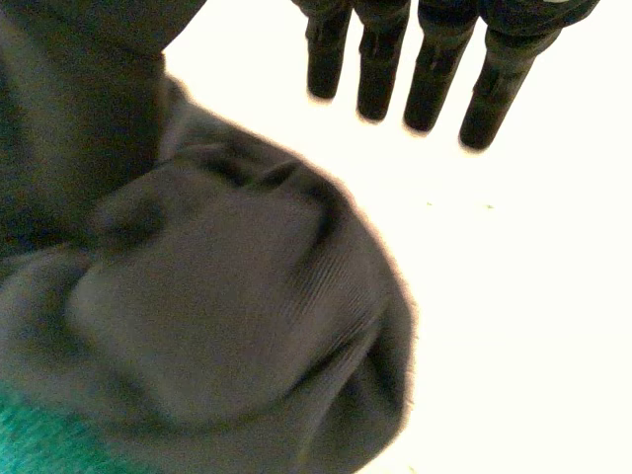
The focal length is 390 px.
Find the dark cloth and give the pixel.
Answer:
(227, 316)

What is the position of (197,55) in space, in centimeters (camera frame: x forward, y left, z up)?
(55.5, 16.4, 25.6)

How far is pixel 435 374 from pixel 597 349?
7.45 inches

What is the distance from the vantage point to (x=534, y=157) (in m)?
0.478

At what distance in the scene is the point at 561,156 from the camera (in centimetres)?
47.4

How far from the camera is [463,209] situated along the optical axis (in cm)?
48.8

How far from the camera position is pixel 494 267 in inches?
18.82

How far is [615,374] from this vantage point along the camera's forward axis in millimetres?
450

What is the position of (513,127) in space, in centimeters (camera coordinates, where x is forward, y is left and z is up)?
(48.4, -25.2, 13.3)

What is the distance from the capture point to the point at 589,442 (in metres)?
0.450

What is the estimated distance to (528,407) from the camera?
46.2 cm

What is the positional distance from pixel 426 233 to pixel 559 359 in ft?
0.708

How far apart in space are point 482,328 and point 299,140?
0.335 meters

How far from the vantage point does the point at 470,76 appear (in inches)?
19.56

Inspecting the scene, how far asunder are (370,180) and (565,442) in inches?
15.35
